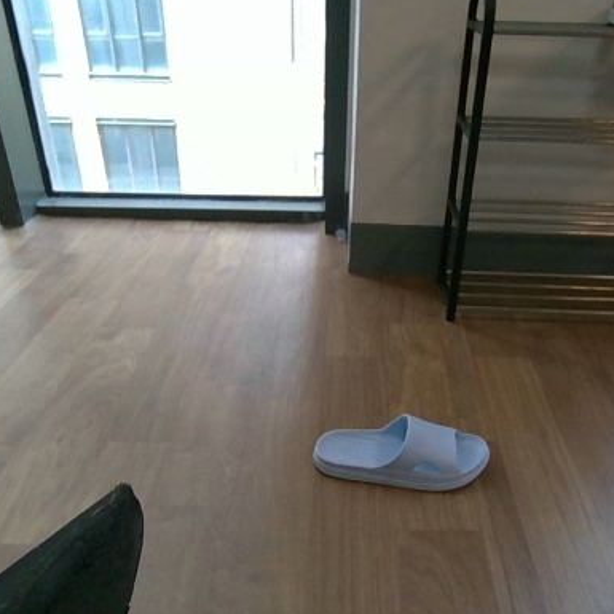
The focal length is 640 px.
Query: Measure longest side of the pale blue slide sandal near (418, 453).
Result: 22.6 cm.
